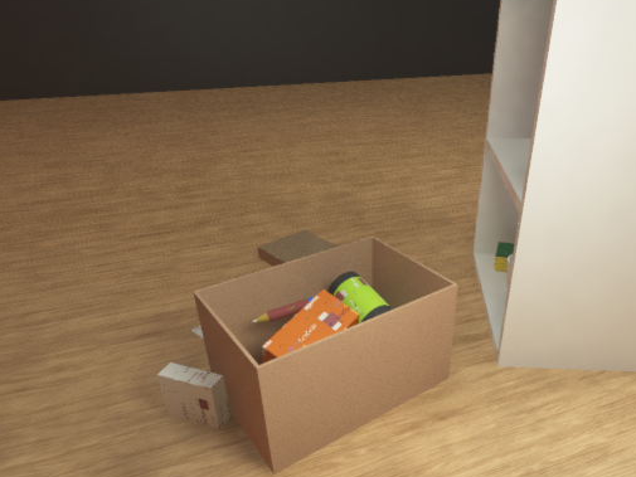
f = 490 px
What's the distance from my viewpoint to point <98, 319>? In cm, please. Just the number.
95.3
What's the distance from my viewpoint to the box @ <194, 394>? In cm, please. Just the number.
66.4
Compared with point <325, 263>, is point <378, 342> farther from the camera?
nope
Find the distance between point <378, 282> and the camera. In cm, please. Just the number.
83.1
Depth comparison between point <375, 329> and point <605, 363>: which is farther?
point <605, 363>
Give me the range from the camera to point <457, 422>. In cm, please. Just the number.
64.7
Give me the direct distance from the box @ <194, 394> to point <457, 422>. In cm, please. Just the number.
36.1
